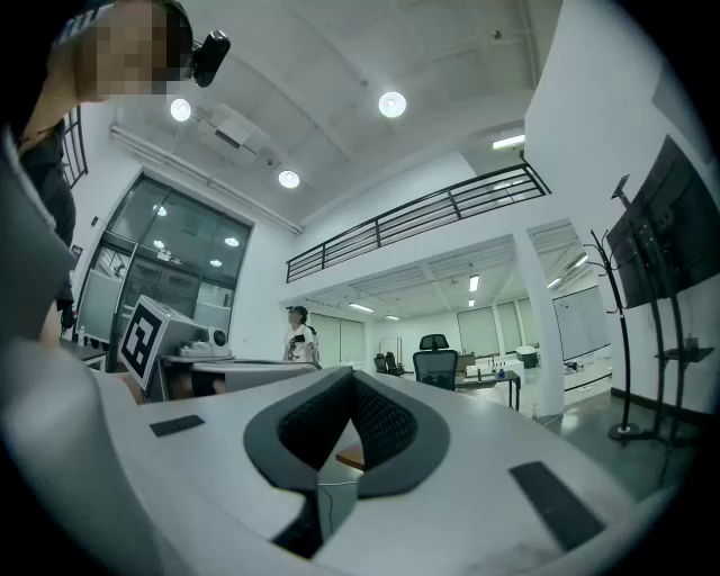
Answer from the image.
Operator: Depth reading at point <406, 287>, in m? Just the number.
Robot: 4.02
Operator: If I'm looking through this camera, how far away is point <356, 172>, in m? Just the number.
Robot: 3.89
Operator: How far is point <491, 257> from where the picture was taken, in m? Just the number.
Robot: 2.76
